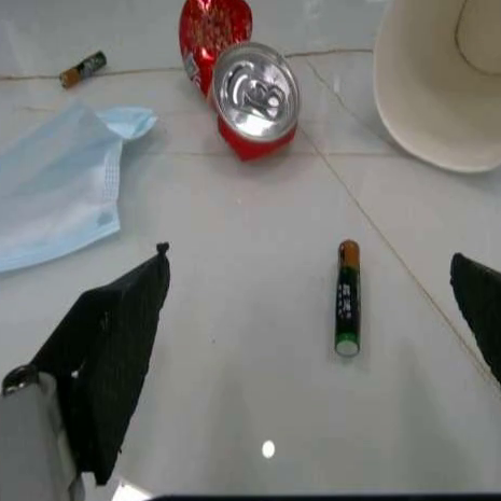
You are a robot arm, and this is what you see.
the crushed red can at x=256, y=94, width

About 52 millimetres.

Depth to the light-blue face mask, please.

It's 211 millimetres away.

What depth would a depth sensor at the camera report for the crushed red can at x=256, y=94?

It's about 208 millimetres away.

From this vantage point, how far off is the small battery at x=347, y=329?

138 millimetres from the camera.

